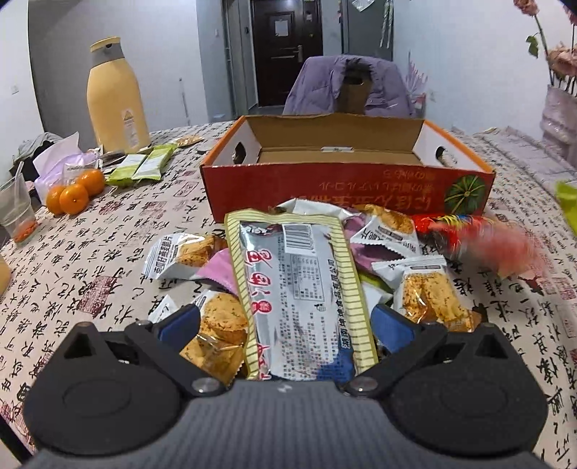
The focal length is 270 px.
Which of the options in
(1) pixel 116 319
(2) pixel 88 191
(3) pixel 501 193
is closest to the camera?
(1) pixel 116 319

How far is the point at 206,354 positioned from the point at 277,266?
0.231 ft

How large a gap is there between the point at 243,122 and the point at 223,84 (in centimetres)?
310.0

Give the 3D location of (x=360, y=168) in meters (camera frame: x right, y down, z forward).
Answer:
(0.071, -0.068, 0.243)

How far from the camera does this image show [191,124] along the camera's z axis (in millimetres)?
2610

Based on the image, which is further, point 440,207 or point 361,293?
point 440,207

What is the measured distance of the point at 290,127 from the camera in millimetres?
439

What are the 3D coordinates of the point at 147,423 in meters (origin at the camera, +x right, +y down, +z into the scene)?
(-0.028, 0.037, 0.040)

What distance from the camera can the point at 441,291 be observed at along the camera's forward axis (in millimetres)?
155

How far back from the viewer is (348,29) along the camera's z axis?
220.6cm

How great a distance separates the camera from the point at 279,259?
17.3 centimetres

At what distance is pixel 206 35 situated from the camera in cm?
217.8

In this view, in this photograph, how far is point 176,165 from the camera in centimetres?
45.9

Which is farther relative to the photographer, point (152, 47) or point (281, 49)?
point (281, 49)

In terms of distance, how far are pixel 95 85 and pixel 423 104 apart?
6.906ft

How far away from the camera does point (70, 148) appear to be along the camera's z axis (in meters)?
0.412

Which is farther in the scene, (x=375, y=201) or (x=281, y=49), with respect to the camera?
(x=281, y=49)

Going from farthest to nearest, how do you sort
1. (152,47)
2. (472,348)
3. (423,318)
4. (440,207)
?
(152,47)
(440,207)
(423,318)
(472,348)

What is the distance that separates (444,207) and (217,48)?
10.889ft

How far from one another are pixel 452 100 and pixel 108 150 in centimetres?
176.0

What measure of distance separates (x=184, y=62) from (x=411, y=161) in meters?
2.730

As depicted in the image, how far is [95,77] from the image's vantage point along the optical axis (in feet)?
1.355

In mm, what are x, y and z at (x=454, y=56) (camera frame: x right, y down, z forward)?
(1017, -1108, 1093)
